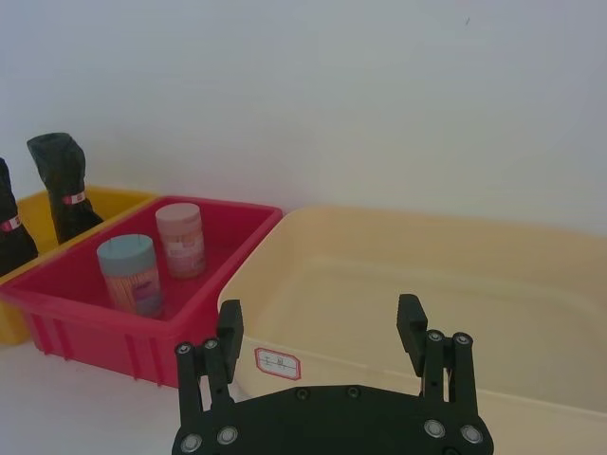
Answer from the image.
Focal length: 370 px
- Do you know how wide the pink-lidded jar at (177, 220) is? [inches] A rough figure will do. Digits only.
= 2
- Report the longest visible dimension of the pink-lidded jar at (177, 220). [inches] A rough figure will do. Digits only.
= 3
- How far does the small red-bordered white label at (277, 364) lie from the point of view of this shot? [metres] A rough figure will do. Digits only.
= 0.25
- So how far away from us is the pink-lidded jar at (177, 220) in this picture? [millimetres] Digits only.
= 408
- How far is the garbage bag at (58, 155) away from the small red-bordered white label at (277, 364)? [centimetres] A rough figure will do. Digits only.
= 35
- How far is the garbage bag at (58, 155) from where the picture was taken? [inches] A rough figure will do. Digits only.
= 16
